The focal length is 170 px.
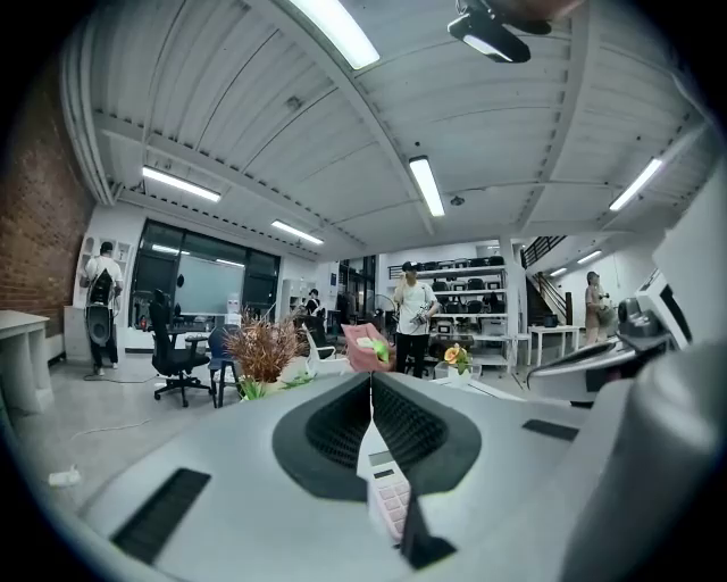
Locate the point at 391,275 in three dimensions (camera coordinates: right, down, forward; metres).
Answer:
(0.787, -0.441, 5.500)

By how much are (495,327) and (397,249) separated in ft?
8.639

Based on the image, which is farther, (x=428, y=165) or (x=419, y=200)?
(x=419, y=200)

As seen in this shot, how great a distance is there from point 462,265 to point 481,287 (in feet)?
1.808

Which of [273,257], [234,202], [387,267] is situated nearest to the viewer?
[234,202]

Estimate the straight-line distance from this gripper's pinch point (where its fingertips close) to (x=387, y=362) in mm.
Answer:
2116

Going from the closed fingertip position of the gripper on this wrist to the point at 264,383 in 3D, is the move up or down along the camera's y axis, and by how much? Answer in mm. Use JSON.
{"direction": "down", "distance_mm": 169}

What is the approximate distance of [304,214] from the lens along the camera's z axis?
2810 millimetres

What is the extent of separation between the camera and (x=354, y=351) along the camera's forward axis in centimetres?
203.3

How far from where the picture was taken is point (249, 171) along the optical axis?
1795 mm

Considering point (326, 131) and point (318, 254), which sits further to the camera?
point (318, 254)

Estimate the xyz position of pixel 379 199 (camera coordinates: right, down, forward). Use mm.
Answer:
(208, -1452, 2581)

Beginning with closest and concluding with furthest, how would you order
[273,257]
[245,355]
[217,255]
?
1. [245,355]
2. [217,255]
3. [273,257]

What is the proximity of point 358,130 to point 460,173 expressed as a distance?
140.3cm

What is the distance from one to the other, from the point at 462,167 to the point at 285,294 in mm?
4260

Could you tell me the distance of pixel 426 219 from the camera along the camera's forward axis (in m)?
2.800

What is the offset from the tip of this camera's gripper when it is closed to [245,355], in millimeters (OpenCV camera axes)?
(-277, 93, 211)

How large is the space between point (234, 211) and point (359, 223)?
2528mm

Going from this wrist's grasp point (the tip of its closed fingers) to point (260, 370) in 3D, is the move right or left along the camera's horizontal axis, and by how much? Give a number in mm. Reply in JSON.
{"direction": "left", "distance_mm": 245}

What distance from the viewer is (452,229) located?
334.1 centimetres

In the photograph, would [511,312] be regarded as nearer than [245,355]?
No

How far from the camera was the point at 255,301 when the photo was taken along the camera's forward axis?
376.5 centimetres

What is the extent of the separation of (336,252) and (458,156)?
3.571 m

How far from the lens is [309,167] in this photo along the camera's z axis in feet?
6.203

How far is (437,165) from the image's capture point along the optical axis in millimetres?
1782

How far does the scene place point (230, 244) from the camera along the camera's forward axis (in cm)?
339.1

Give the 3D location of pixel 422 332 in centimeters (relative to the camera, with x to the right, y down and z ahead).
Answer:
(67.9, 53.6, 203.3)
